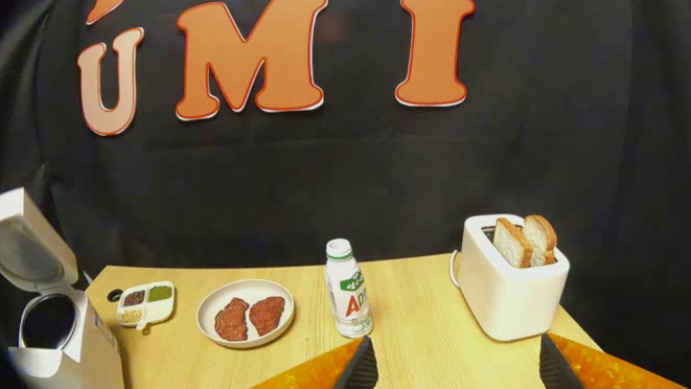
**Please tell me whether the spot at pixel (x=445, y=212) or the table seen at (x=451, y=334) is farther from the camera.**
The spot at pixel (x=445, y=212)

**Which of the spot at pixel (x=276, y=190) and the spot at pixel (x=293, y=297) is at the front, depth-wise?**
The spot at pixel (x=293, y=297)

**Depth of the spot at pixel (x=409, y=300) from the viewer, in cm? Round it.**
Around 61 cm

